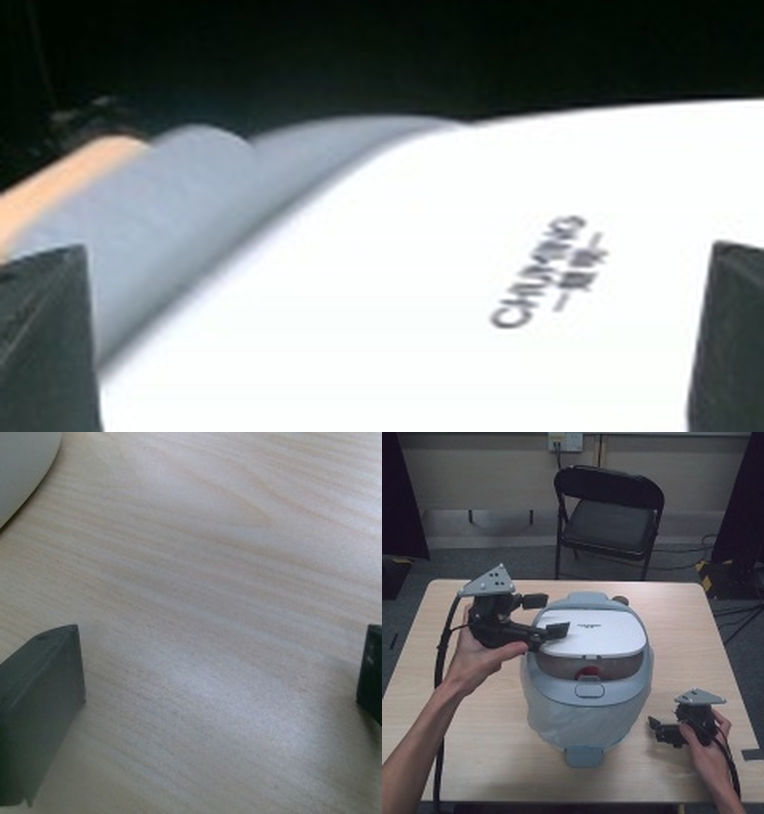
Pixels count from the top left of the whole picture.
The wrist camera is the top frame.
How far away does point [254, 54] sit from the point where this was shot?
Roughly 142.0 centimetres from the viewpoint.
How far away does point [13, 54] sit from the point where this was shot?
Roughly 154.6 centimetres from the viewpoint.
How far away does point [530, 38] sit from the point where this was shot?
Roughly 112.8 centimetres from the viewpoint.
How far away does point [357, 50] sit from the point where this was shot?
Roughly 129.8 centimetres from the viewpoint.
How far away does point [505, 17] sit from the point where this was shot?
Roughly 113.6 centimetres from the viewpoint.
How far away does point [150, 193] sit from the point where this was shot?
Roughly 18.9 centimetres from the viewpoint.
